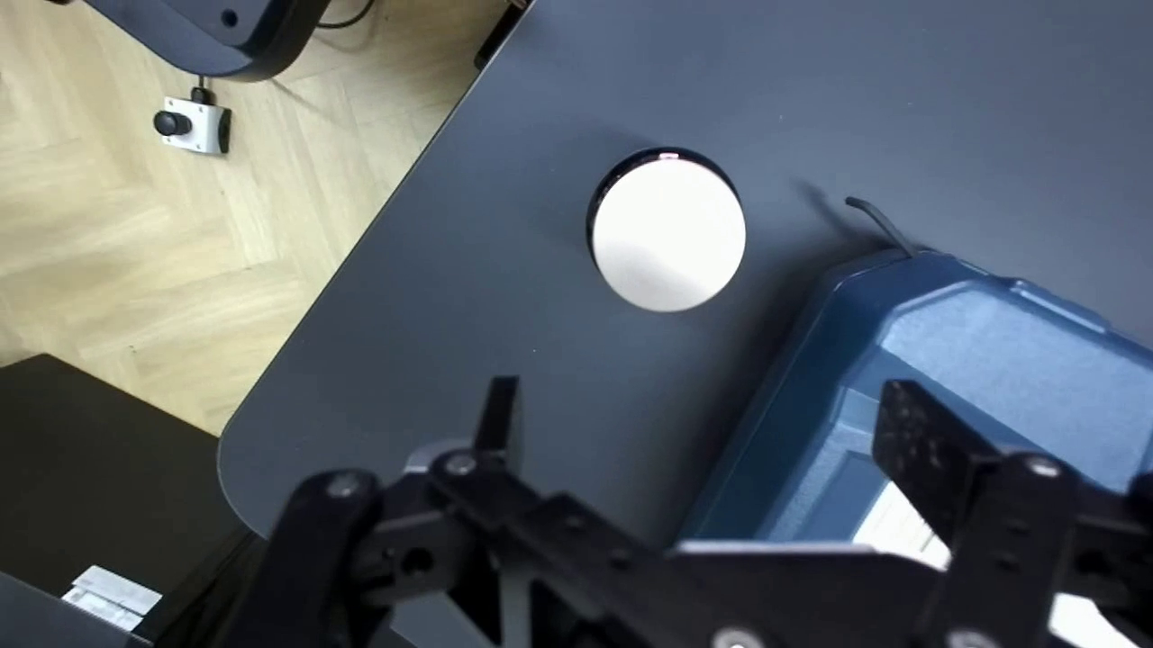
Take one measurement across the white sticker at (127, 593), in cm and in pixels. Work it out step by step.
Real span ~ 10.2 cm
Edge pixels: (82, 573), (152, 605)
Apparent span = sqrt((152 - 82)**2 + (605 - 573)**2) = 77 px
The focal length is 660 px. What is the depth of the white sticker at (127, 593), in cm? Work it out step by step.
Depth = focal length * real span / apparent span = 660 * 10.2 / 77 = 87.4 cm
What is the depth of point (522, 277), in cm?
36.3
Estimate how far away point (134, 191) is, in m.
1.129
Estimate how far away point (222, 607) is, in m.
1.067
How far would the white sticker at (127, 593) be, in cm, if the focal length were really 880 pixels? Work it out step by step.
Depth = focal length * real span / apparent span = 880 * 10.2 / 77 = 116.6 cm
